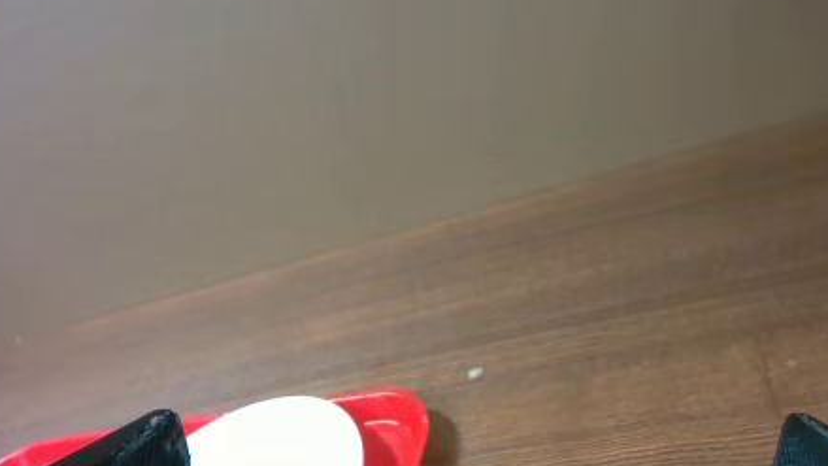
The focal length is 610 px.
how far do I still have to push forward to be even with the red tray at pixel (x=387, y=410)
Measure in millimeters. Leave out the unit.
231
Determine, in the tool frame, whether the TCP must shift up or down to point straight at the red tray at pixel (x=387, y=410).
down
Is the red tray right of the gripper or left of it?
left
